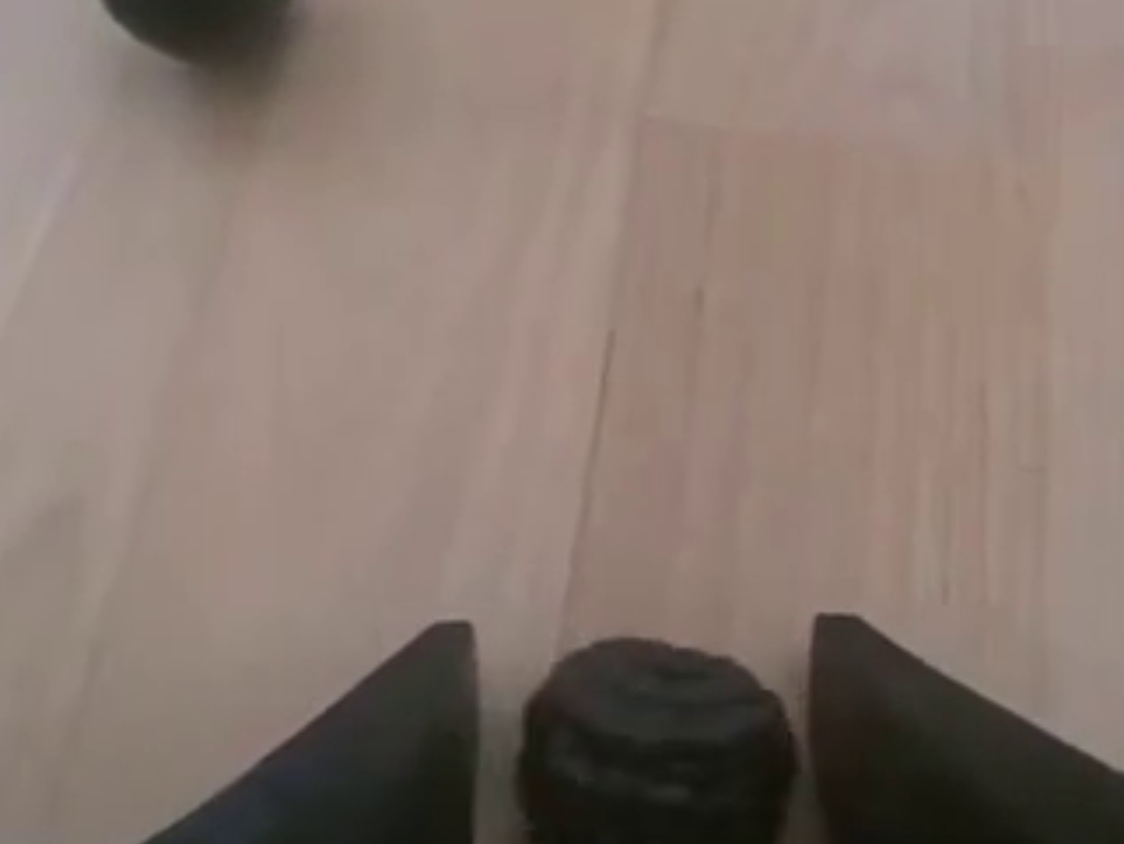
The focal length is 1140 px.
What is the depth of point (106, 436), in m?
0.12
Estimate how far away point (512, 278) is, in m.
0.12
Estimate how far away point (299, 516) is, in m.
0.12
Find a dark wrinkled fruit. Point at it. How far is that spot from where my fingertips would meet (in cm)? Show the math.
Where the fingertips would meet: pixel (657, 699), depth ~ 10.9 cm
Dark wrinkled fruit: pixel (653, 779), depth ~ 9.6 cm
Forward = object depth - fingertip depth = 9.6 - 10.9 = -1.3 cm
Right of the fingertips ~ -0.2 cm
Down from the fingertips ~ 0.5 cm
Total distance = sqrt(forward**2 + right**2 + down**2) = sqrt((-1.3)**2 + (-0.2)**2 + 0.5**2) = 1.4 cm
